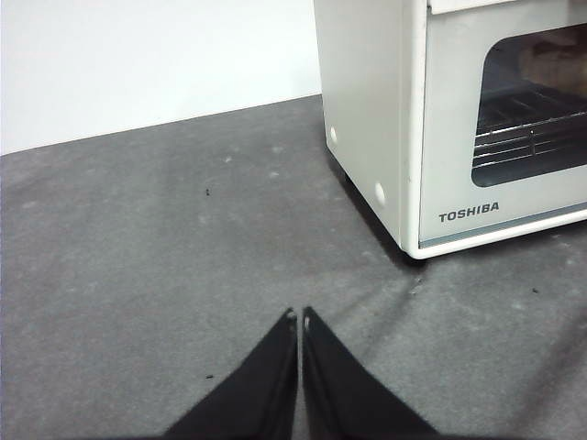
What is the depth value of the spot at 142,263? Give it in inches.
Close to 14.1 in.

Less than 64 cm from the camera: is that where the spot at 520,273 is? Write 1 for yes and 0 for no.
1

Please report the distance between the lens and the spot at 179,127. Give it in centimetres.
Roughly 64.6 cm.

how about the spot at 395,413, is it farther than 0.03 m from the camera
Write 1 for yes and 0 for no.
1

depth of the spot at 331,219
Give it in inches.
I'd estimate 15.0 in.

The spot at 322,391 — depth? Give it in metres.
Looks like 0.078 m.

